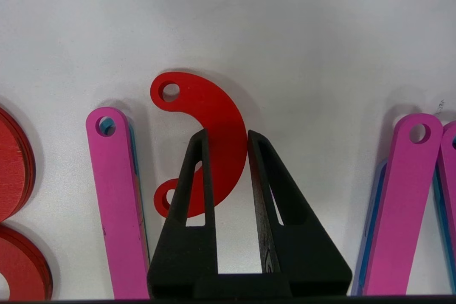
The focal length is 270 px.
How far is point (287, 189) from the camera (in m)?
0.095
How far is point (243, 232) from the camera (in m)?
0.149
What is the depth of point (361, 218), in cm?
14.5
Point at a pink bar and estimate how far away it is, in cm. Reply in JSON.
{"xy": [122, 220], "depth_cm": 14.2}
